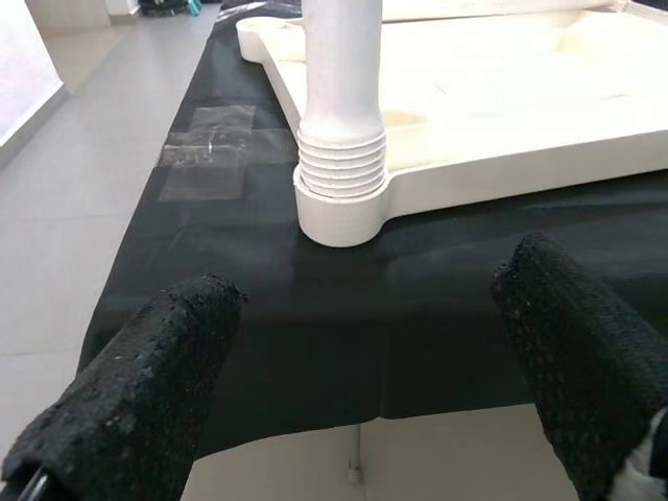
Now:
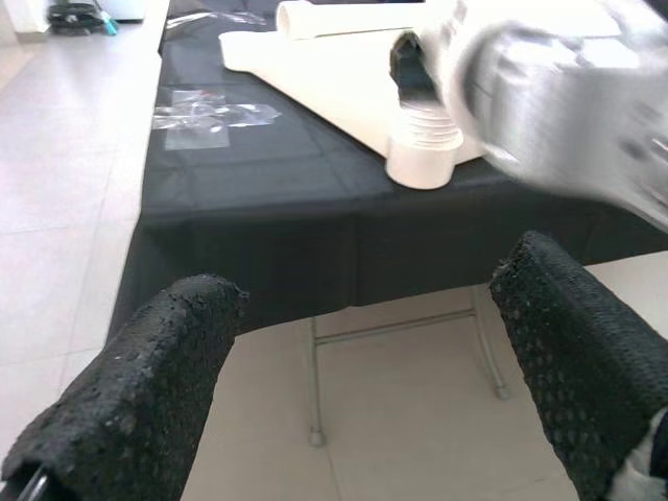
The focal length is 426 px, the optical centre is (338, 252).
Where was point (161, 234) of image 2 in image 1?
hidden
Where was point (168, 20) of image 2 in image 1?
[221, 11]
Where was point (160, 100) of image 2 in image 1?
[177, 123]
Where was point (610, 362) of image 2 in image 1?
on the gripper
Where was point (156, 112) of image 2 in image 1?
[169, 139]
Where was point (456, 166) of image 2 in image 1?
hidden
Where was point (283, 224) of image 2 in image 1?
[284, 334]
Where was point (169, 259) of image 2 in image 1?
hidden
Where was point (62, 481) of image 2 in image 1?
on the gripper
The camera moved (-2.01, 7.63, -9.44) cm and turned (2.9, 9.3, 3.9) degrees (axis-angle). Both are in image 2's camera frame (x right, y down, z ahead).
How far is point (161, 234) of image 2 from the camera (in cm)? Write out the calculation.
In image 1: hidden, so can't triangulate
Estimated depth ≈ 28.5 cm
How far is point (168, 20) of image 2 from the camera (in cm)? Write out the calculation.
In image 1: (221, 11)
Lens distortion: small
Corrected for the turn = (221, 11) rotated by (-2.9, -9.3, -3.9) degrees = (130, 36)
Shift in x = 130 − 168 = -38 px
Pixels from centre = 130 − 338 = -208 px
Depth = (focal length × move right − pixels from centre × move ahead) / shift = (426 × (-2.01) − (-208) × (-9.44)) / (-38) = (-856.26 − 1963.52) / (-38) = -2819.78 / (-38) = 74.2 cm
